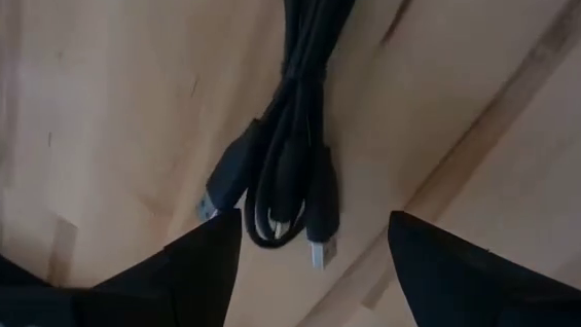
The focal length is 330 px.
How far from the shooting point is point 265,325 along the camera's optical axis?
0.159 m

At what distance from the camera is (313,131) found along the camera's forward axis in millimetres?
114

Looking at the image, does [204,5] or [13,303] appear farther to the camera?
[204,5]

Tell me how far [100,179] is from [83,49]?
57 mm

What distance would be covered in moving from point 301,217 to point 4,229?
0.175 m

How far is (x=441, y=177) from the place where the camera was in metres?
0.115

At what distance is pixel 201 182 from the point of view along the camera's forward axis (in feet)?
0.462

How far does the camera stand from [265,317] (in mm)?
157

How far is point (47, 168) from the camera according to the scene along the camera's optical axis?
6.30 inches

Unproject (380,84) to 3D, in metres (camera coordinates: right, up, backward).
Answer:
(0.030, 0.026, -0.110)

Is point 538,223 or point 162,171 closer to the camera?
point 538,223

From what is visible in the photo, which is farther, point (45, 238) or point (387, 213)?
point (45, 238)

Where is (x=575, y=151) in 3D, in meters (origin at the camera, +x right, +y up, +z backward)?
(0.088, 0.004, -0.102)

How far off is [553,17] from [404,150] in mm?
55

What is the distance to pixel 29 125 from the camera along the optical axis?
6.07 inches

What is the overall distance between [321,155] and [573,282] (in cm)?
10.0

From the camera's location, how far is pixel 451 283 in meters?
0.073
